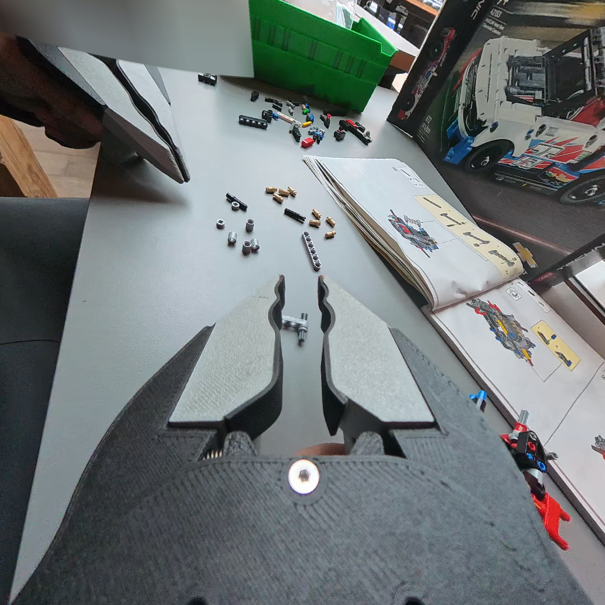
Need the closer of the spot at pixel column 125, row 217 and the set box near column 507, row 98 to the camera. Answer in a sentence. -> The spot at pixel column 125, row 217 is the nearer one.
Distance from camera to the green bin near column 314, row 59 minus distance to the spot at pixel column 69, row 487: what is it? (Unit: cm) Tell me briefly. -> Around 31.3 centimetres deeper.
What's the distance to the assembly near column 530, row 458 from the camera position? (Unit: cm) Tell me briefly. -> Roughly 16.8 centimetres from the viewpoint.
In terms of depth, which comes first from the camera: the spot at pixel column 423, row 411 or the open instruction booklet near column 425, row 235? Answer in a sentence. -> The closer one is the spot at pixel column 423, row 411.
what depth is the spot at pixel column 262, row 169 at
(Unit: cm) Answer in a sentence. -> The spot at pixel column 262, row 169 sits about 30.5 centimetres away.
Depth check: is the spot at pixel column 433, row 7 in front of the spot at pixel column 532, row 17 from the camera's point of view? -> No.
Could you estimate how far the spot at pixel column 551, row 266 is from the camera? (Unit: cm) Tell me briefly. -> Depth: 30.8 centimetres.
